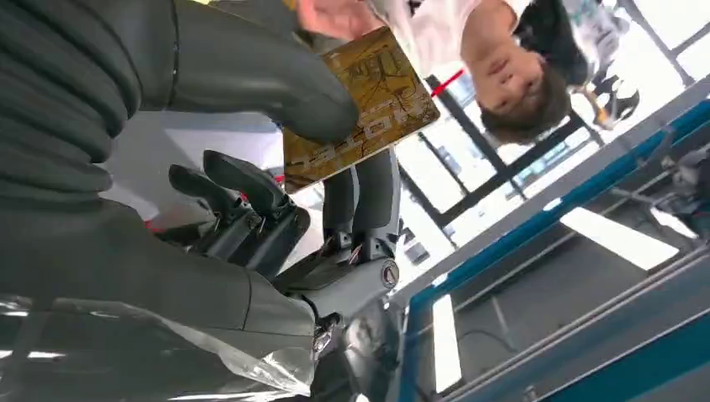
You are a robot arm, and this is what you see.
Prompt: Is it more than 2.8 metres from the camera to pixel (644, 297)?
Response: No.

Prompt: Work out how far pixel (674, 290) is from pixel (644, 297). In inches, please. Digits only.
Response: 4.7

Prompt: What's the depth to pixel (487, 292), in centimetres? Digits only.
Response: 393.8

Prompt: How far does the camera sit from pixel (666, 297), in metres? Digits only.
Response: 1.667

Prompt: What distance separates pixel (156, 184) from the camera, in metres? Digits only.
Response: 1.016

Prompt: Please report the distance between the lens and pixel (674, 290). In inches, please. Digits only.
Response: 65.7

